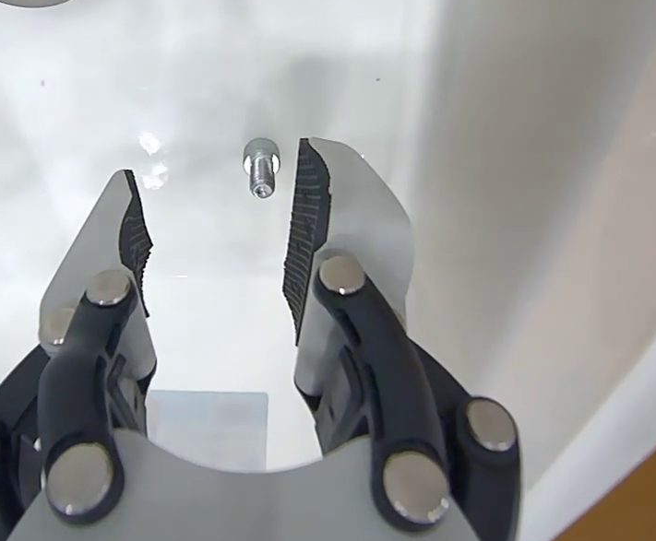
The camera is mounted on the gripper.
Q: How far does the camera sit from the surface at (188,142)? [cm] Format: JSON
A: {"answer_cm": 14.1}
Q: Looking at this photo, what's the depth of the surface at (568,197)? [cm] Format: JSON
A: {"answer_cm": 8.5}
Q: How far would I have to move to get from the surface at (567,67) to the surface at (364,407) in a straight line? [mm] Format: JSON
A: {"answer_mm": 68}
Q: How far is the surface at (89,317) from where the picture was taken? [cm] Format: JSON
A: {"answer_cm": 7.8}
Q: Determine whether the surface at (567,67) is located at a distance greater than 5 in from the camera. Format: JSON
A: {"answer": false}
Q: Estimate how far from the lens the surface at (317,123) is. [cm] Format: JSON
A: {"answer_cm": 13.9}
